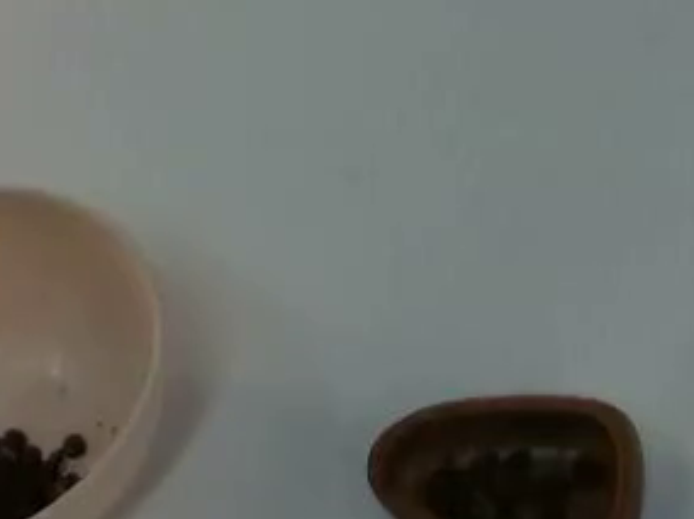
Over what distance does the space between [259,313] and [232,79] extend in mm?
125

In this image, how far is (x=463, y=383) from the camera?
55.5 cm

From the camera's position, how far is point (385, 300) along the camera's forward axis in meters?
0.581

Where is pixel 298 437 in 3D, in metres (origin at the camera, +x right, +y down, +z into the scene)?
(-0.018, 0.066, 0.552)

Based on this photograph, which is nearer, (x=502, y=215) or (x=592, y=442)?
(x=592, y=442)

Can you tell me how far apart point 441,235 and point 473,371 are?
6.5cm

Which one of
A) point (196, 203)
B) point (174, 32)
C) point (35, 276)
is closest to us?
point (35, 276)

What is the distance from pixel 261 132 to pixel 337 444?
0.512 ft

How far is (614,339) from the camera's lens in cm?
55.6

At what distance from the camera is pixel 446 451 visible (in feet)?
1.715

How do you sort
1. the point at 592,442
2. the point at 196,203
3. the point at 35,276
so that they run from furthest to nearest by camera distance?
the point at 196,203 > the point at 35,276 > the point at 592,442

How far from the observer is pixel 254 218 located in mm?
613

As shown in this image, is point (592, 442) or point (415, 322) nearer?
point (592, 442)

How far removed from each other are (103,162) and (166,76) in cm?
5.2

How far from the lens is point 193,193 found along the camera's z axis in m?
0.625

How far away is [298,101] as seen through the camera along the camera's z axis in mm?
646

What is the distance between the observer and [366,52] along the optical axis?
2.155 feet

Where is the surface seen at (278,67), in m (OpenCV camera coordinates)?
(-0.030, -0.086, 0.659)

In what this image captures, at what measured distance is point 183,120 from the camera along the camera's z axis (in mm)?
649

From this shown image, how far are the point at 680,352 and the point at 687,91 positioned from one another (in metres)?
0.129

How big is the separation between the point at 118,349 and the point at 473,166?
0.163 metres

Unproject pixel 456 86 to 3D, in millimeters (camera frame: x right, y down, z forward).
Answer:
(47, -75, 639)

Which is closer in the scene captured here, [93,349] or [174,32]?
[93,349]
